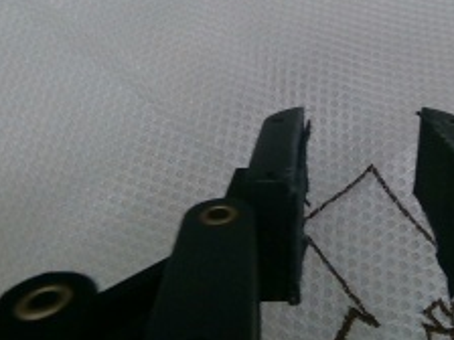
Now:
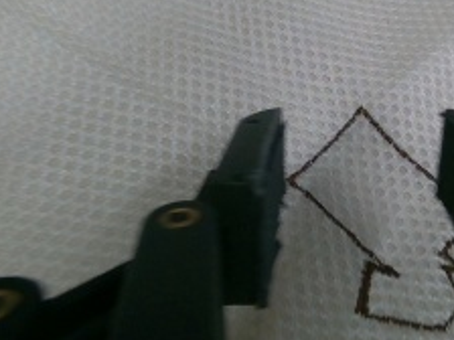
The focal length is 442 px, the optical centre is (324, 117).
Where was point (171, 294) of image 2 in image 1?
on the gripper
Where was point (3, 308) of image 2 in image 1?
on the gripper
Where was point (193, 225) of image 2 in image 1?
on the gripper
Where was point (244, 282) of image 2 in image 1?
on the gripper
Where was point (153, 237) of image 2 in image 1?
on the gripper
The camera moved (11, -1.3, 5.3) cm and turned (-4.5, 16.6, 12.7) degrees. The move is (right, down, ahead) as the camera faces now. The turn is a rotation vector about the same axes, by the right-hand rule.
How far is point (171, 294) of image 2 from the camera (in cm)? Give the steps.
Same point in image 1: it moves with the camera, so can't triangulate
Depth ≈ 5.2 cm
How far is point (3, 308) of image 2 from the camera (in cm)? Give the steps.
Same point in image 1: it moves with the camera, so can't triangulate
Depth ≈ 5.4 cm
